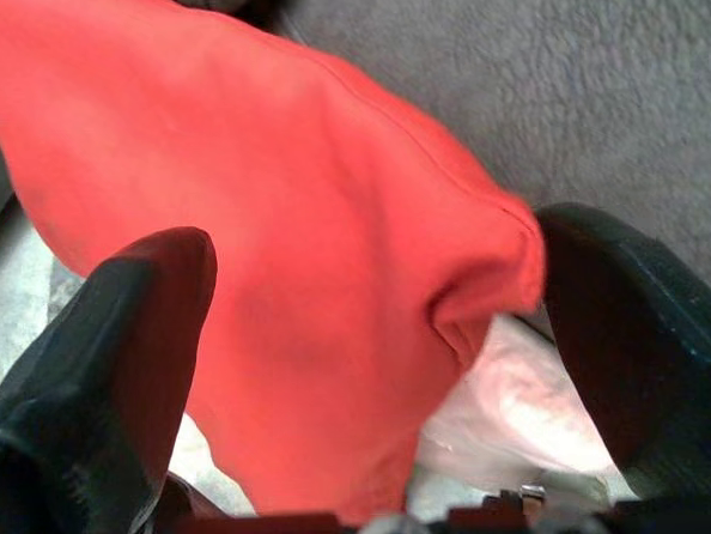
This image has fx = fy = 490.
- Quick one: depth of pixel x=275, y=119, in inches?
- Approximately 5.2 in.
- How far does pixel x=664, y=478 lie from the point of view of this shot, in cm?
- Approximately 6.7 cm.
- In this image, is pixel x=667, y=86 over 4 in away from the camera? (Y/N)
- Y.
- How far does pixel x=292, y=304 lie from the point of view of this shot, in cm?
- Approximately 14.1 cm.
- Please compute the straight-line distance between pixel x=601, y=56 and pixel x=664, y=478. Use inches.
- Approximately 4.9 in.
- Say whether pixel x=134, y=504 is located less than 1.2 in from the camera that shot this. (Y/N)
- N.
